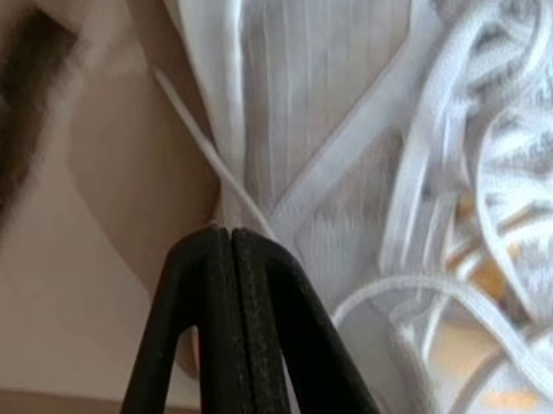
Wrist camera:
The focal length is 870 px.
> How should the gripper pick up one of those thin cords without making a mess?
Pinch it gently and lift slowly so it doesn't snag or tangle with the others.
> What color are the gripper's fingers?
Black
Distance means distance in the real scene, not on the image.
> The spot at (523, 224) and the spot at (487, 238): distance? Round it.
Around 1 centimeter
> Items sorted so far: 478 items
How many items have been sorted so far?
So far, 478 items have been sorted.
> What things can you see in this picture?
White cords, pale fabric-like material, a tan surface, black gripper fingers
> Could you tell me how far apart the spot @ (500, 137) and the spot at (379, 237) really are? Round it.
Around 3 centimeters
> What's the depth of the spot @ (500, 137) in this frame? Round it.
Around 19 centimeters
